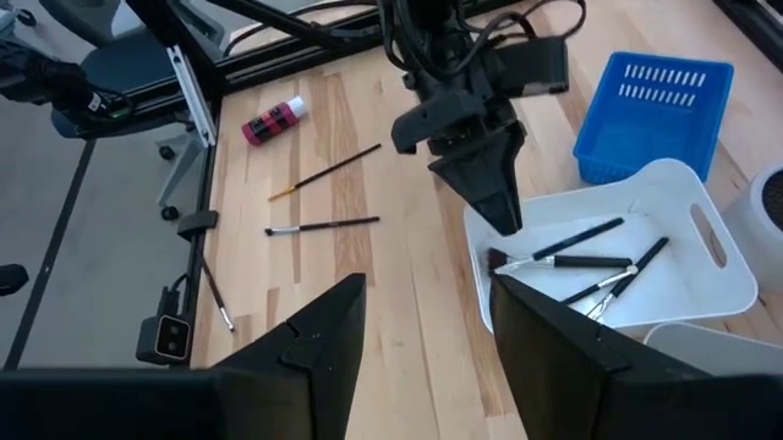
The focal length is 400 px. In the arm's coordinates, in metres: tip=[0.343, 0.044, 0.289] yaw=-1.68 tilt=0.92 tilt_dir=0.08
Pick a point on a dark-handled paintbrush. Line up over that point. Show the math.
Dark-handled paintbrush: at (360, 154)
Spot straight below the gripper: (486, 408)
Error right in the picture ≈ -0.130 m
Error up in the picture ≈ 0.317 m
Picture right, in the arm's axes = (cos(yaw), sin(yaw)) = (cos(-1.68), sin(-1.68)) = (-0.109, -0.994)
Picture up, in the arm's axes = (-sin(yaw), cos(yaw)) = (0.994, -0.109)
Move = error right · picture right + error up · picture up = -0.130 · (-0.109, -0.994) + 0.317 · (0.994, -0.109) = (0.329, 0.095) m
Target = tip + move = (0.343, 0.044) + (0.329, 0.095) = (0.672, 0.139) m
Length of the move = √(0.329² + 0.095²) = 0.342 m
Lined up already (within 0.02 m)? 0.342 ≥ 0.02, so no
